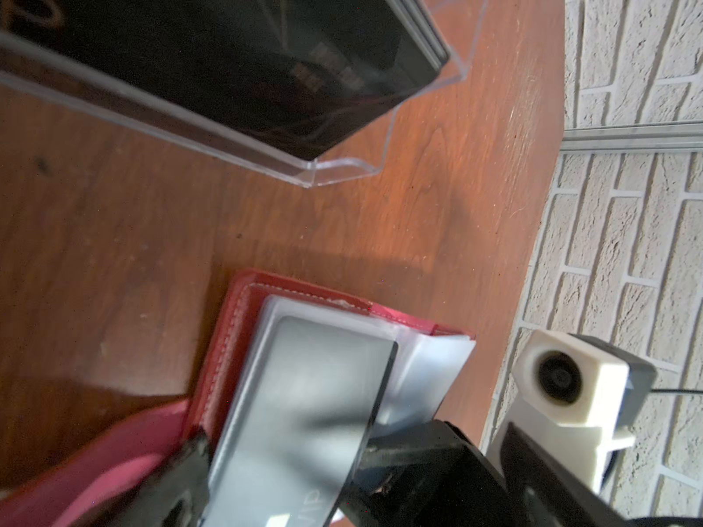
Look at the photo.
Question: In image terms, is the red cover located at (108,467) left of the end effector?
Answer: Yes

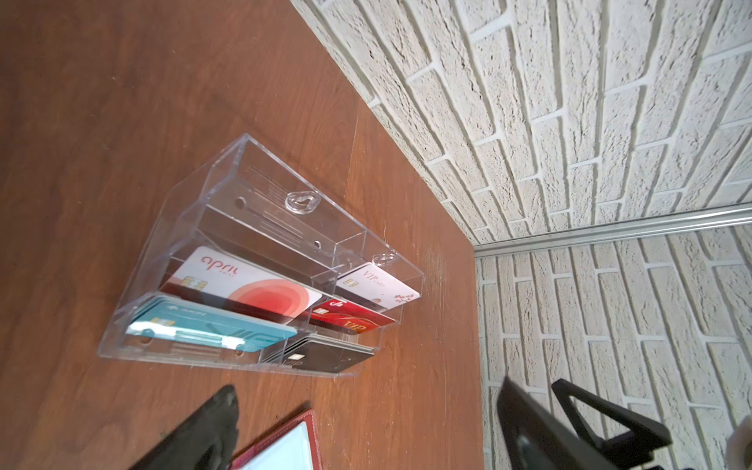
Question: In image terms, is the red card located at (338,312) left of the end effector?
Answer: Yes

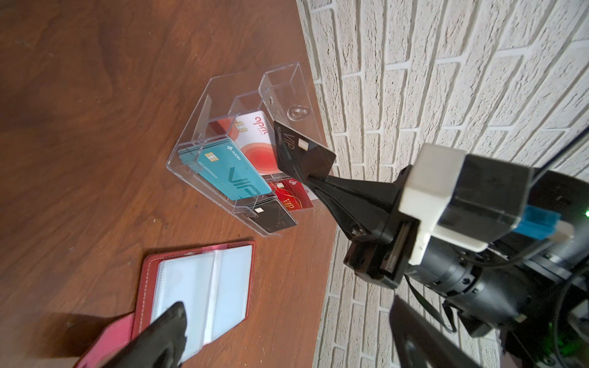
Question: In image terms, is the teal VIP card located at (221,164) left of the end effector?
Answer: Yes

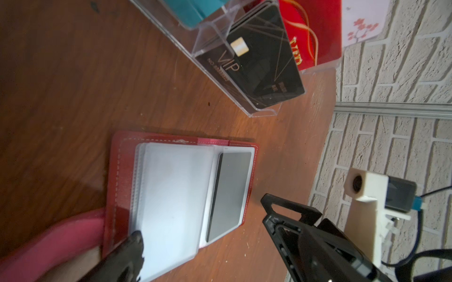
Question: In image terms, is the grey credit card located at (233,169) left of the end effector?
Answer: No

